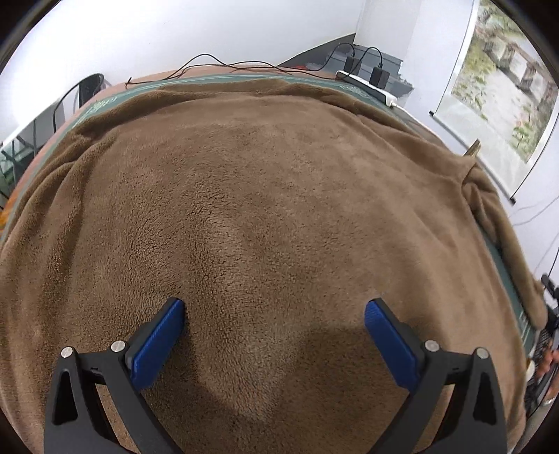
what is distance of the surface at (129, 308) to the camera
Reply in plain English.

The distance between the camera and the surface at (129, 308) comes out to 9.4 cm.

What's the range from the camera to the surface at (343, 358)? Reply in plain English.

Measured from the camera, the surface at (343, 358) is 9.7 cm away.

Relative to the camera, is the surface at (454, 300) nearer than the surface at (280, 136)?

Yep.

